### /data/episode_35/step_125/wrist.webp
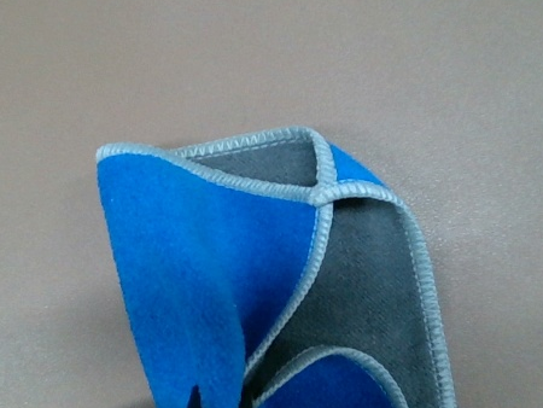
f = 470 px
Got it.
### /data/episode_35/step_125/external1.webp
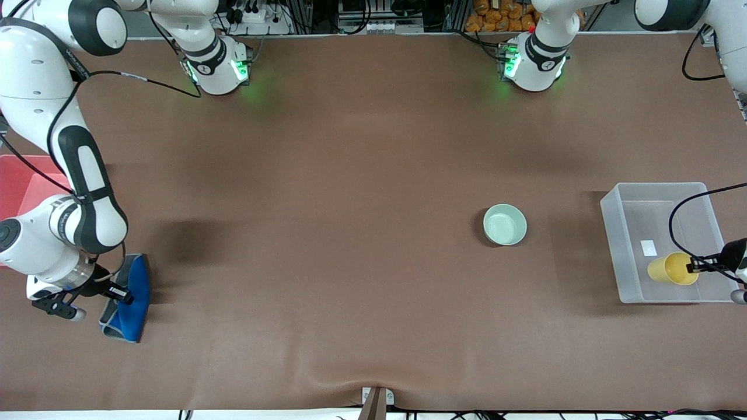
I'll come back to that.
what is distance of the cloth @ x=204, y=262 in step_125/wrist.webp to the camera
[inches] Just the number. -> 5.8
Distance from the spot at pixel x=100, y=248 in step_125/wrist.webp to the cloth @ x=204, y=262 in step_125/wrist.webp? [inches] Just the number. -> 3.1
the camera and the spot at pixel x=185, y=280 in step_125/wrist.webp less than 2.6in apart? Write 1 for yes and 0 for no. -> 0
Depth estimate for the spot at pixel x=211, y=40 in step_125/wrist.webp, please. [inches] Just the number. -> 8.3
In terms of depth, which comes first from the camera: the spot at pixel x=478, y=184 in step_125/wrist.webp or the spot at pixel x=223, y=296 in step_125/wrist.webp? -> spot at pixel x=223, y=296 in step_125/wrist.webp
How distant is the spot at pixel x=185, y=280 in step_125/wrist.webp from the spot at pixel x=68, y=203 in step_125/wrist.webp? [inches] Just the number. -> 3.7
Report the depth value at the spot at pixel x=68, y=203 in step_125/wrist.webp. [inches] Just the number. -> 8.2
